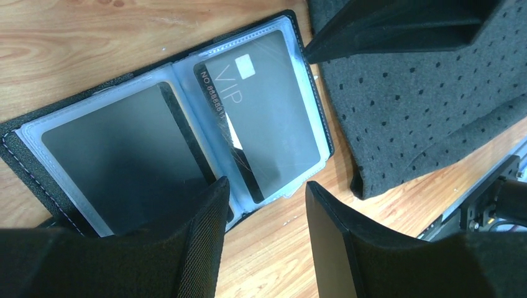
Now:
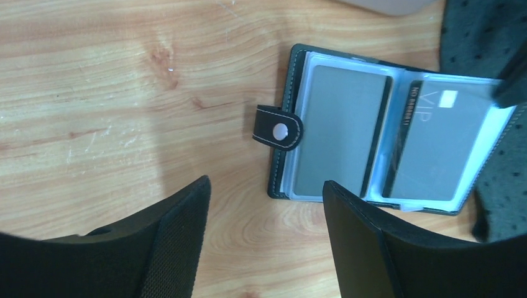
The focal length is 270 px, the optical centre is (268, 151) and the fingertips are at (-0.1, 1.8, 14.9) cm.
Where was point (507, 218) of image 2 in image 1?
[377, 169]
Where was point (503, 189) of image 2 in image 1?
[374, 139]
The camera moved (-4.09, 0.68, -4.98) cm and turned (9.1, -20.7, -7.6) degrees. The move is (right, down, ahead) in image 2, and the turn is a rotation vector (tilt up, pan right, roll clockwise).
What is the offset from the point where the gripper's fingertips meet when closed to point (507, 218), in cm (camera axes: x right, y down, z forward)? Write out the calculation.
Match in image 1: (377, 169)
Lens distortion: small
With the camera's turn undone = (377, 169) rotated by (-9.1, 20.7, 7.6) degrees = (515, 251)
Disparity in y = 251 - 218 = 33 px
Pixels from centre = 251 - 151 = 100 px
Depth = (focal length * move down - pixels from centre * move ahead) / disparity = (270 * 0.68 - 100 * (-4.98)) / 33 = (183.6 - (-498)) / 33 = 681.6 / 33 = 20.7 cm
Right of the camera ≈ 18.7 cm
Down from the camera ≈ 5.2 cm
From the fingertips = (right, down, depth) - fingertips = (18.7, 5.2, 20.7) - (-0.1, 1.8, 14.9) = (18.8, 3.4, 5.8) cm
Between the fingers? no
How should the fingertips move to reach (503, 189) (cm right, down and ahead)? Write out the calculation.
Match in image 1: (374, 139)
Lens distortion: small
With the camera's turn undone = (374, 139) rotated by (-9.1, 20.7, 7.6) degrees = (512, 211)
Disparity in y = 211 - 189 = 22 px
Pixels from centre = 211 - 151 = 60 px
Depth = (focal length * move down - pixels from centre * move ahead) / disparity = (270 * 0.68 - 60 * (-4.98)) / 22 = (183.6 - (-298.8)) / 22 = 482.4 / 22 = 21.9 cm
Right of the camera ≈ 19.4 cm
Down from the camera ≈ 3.1 cm
From the fingertips = (right, down, depth) - fingertips = (19.4, 3.1, 21.9) - (-0.1, 1.8, 14.9) = (19.5, 1.3, 7.0) cm
Between the fingers? no
